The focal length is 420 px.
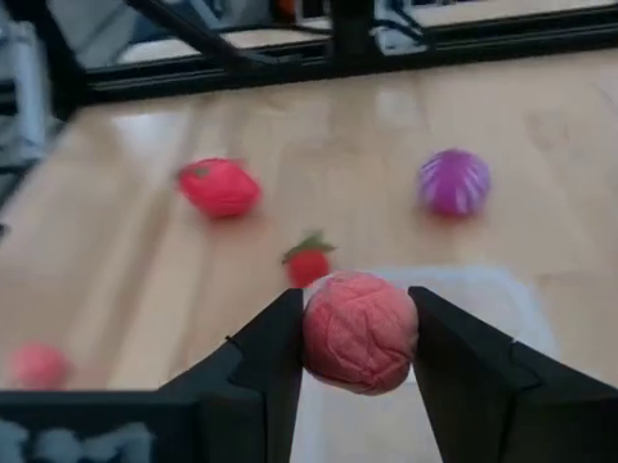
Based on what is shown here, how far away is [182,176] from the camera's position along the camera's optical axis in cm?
34.7

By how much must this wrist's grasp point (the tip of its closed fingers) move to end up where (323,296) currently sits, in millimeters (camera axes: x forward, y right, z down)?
(-15, -9, -4)

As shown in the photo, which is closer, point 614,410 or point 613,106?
point 614,410

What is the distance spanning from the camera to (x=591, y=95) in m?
0.41

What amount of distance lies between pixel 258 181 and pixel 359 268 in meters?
0.14

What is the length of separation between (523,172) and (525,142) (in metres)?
0.04

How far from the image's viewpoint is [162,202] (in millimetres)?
387

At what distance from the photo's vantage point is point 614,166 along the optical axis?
33.7 centimetres

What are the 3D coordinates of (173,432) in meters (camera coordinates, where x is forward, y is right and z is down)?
(0.036, -0.012, 0.017)

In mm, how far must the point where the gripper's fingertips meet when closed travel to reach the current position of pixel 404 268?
196

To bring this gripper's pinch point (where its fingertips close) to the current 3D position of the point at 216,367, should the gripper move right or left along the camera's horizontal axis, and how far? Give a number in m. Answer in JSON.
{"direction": "left", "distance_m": 0.026}

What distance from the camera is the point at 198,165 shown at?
0.34 meters

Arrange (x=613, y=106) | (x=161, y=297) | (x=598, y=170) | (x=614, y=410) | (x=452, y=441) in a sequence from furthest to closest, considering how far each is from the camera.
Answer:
(x=613, y=106) → (x=598, y=170) → (x=161, y=297) → (x=452, y=441) → (x=614, y=410)

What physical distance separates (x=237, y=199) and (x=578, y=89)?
36.3 centimetres

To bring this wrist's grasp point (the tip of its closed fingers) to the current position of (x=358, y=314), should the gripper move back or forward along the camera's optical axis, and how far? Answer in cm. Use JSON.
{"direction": "back", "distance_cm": 2.1}

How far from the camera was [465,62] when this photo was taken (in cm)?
48.5

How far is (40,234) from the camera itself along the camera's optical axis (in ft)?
1.25

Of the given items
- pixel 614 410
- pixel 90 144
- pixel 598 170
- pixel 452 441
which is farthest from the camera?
pixel 90 144

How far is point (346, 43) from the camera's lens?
481 mm

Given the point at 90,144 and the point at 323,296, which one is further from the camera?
the point at 90,144

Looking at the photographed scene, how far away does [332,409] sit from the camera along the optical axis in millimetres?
234

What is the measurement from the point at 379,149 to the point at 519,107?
0.15 metres

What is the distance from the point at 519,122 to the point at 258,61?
1.000ft

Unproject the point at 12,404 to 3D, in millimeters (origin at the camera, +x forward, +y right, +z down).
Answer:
(35, -25, 15)

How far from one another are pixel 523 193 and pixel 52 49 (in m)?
0.54

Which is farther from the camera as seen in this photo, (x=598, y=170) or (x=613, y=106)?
(x=613, y=106)

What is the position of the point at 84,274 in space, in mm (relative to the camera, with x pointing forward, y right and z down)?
(338, -181, 35)
